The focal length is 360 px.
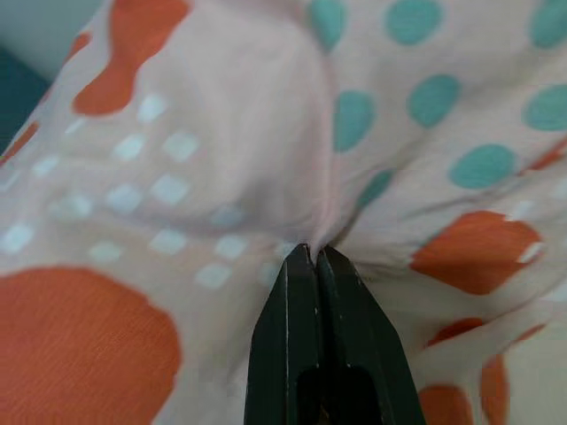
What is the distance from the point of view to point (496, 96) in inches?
3.27

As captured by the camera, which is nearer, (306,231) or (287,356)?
(287,356)

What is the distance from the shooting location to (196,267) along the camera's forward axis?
0.310 feet

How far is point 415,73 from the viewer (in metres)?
0.08

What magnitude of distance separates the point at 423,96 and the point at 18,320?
0.355 feet

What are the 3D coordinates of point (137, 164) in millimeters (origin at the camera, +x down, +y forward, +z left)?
(-11, 93, 38)

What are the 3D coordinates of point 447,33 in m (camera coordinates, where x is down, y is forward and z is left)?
(-0.037, 0.075, -0.035)

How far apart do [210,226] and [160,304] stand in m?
0.02

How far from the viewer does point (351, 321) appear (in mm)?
74

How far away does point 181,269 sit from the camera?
0.307ft

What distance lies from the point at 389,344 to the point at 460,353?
42mm

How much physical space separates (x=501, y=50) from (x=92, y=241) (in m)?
0.11

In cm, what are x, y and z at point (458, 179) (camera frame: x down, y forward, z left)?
(-0.7, 9.1, -4.5)

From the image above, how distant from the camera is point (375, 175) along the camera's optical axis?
0.297 feet

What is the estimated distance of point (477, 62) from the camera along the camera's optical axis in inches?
3.08

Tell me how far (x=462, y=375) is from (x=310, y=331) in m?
0.06

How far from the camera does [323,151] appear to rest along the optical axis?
0.09 m

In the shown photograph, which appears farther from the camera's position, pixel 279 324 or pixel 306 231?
pixel 306 231

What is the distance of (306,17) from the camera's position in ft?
0.26

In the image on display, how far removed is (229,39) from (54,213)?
0.208 feet
